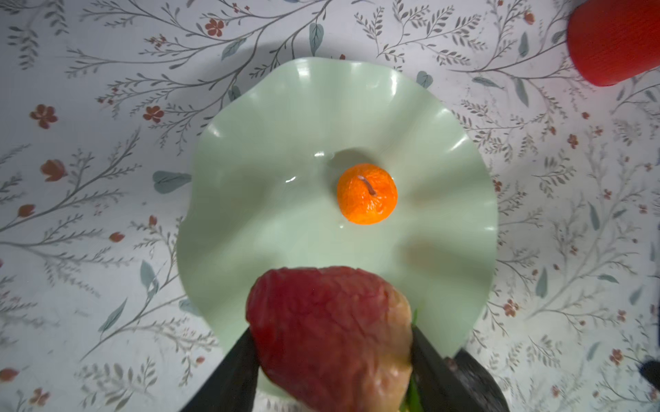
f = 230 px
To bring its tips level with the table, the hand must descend 4.7 in.
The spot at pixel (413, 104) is 2.2 in above the table.
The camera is 8.4 in above the table.
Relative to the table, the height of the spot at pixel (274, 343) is 4.9 in.
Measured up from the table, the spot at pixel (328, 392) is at 5.4 in.
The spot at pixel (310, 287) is 4.9 in above the table.
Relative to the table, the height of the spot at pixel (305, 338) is 5.2 in.
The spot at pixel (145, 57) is 0.0 in above the table.
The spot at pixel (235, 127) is 2.2 in above the table.
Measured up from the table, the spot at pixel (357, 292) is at 5.1 in.
